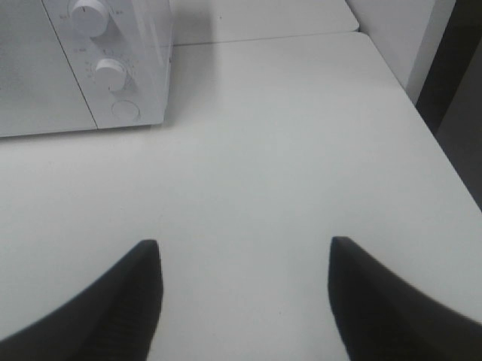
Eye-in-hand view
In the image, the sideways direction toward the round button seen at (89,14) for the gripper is left.
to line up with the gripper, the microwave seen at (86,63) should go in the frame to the right.
